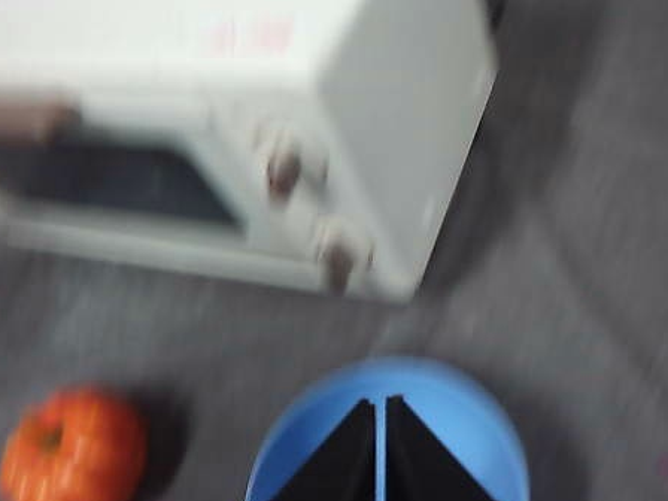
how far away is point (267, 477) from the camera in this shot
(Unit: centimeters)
~33.3 cm.
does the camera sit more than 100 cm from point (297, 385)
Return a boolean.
False
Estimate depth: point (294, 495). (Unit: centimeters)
~8.7 cm.
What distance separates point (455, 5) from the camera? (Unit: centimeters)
~39.0 cm.
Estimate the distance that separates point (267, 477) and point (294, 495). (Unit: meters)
~0.261 m.
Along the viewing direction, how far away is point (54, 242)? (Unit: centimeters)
~53.0 cm.
